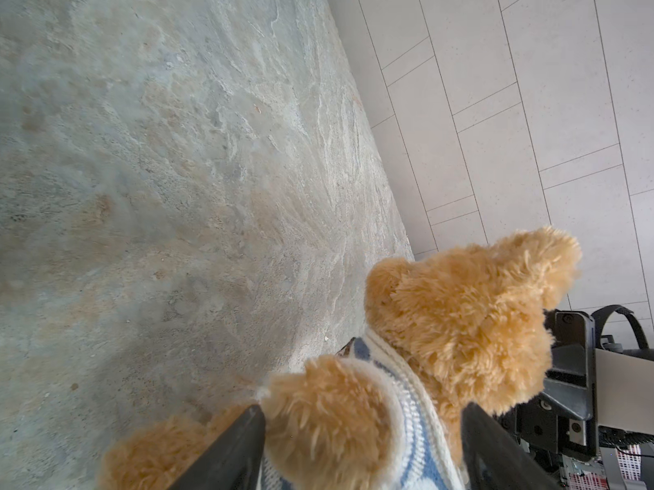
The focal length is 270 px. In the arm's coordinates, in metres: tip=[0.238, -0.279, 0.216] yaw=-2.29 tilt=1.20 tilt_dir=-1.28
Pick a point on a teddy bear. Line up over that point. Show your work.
Teddy bear: at (462, 330)
Going straight down, the gripper lands at: (351, 418)
Offset right in the picture: about 0.042 m
Offset up in the picture: about 0.031 m
Picture right, in the arm's axes = (cos(yaw), sin(yaw)) = (cos(-2.29), sin(-2.29)) = (-0.659, -0.752)
Picture up, in the arm's axes = (-sin(yaw), cos(yaw)) = (0.752, -0.659)
Move = offset right * picture right + offset up * picture up = 0.042 * (-0.659, -0.752) + 0.031 * (0.752, -0.659) = (-0.004, -0.052) m
Target = tip + move = (0.238, -0.279) + (-0.004, -0.052) = (0.234, -0.331) m
Length of the move = sqrt((-0.004)^2 + (-0.052)^2) = 0.052 m
Lined up before the move (within 0.02 m)? 0.052 >= 0.02, so no
